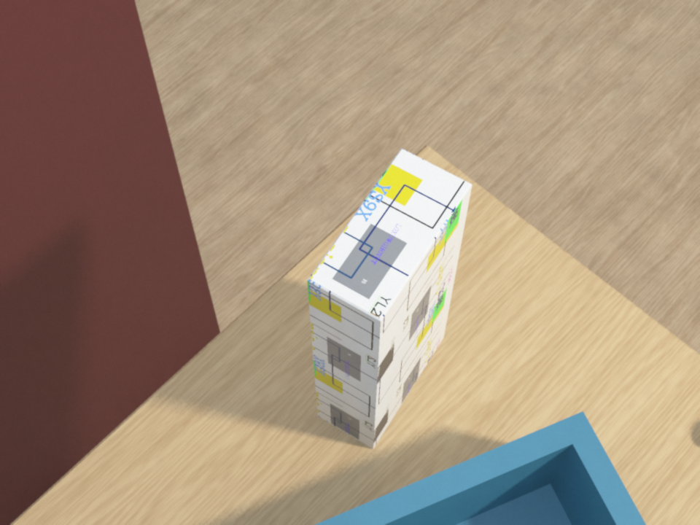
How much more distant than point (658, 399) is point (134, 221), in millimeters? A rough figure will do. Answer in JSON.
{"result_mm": 571}
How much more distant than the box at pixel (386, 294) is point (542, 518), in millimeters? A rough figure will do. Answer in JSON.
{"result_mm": 133}
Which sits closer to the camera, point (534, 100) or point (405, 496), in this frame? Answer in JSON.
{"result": "point (405, 496)"}
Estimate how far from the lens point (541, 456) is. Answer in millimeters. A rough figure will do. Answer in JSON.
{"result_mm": 565}
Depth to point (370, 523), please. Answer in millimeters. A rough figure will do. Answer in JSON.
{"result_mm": 549}
